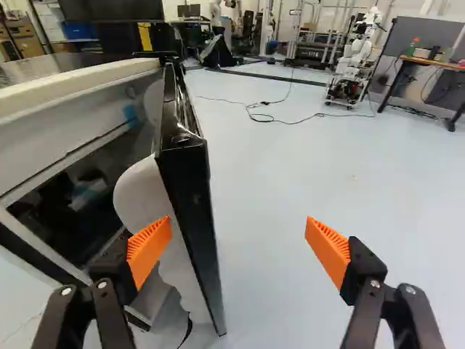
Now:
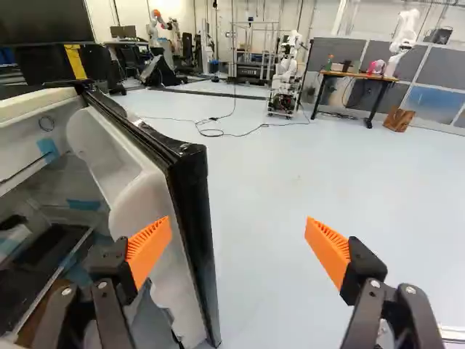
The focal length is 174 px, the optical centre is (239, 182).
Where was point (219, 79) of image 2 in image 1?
[276, 61]
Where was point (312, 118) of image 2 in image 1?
[379, 111]
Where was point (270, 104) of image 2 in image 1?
[330, 91]
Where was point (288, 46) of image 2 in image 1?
[364, 25]
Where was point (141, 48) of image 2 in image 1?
[203, 27]
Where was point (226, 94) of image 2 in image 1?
[281, 78]
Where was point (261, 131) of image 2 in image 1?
[315, 121]
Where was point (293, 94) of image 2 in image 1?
[360, 81]
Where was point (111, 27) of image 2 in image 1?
[178, 6]
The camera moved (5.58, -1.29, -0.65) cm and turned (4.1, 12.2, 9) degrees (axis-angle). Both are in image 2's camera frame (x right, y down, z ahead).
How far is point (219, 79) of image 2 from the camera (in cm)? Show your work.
In image 1: (276, 61)
Lens distortion: small
With the camera's turn undone = (276, 61) rotated by (-4.1, -12.2, -9) degrees = (220, 79)
Disparity in x = 220 - 219 = 1 px, too small to triangulate
Estimated depth ≈ 613.5 cm
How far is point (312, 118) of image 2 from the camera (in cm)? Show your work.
In image 1: (379, 111)
Lens distortion: small
With the camera's turn undone = (379, 111) rotated by (-4.1, -12.2, -9) degrees = (314, 118)
Disparity in x = 314 - 312 = 2 px, too small to triangulate
Estimated depth ≈ 310.4 cm
